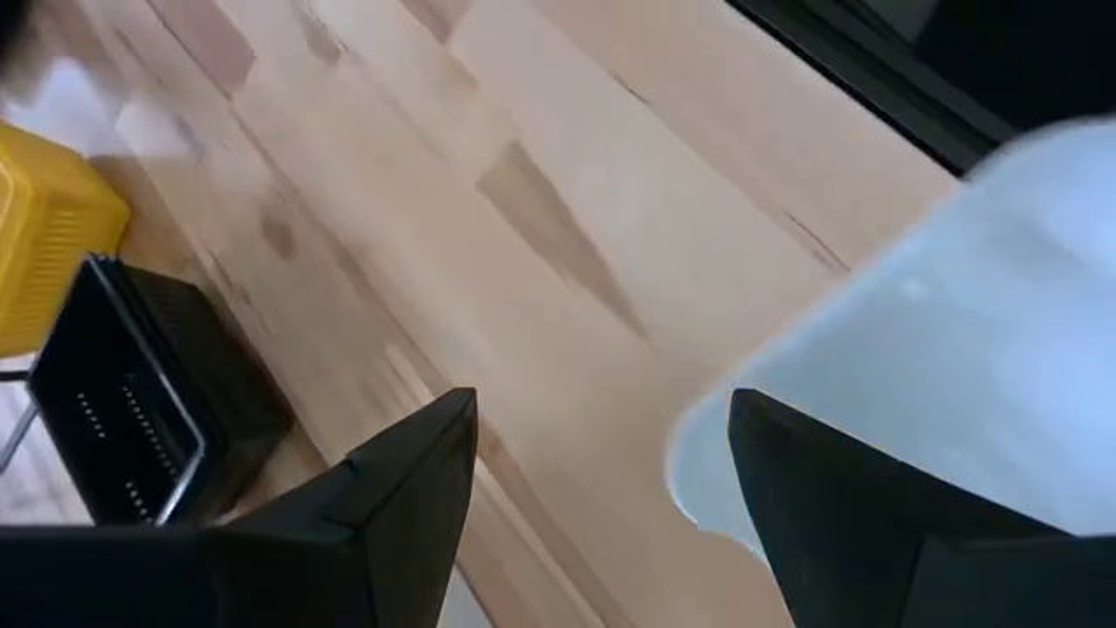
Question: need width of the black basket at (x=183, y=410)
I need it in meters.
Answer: I'd say 0.156 meters.

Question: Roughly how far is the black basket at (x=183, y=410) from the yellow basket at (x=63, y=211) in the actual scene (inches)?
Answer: Just about 7.8 inches.

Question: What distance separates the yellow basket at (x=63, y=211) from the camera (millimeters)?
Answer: It's 372 millimeters away.

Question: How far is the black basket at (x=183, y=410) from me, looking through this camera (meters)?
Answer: That's 0.290 meters.

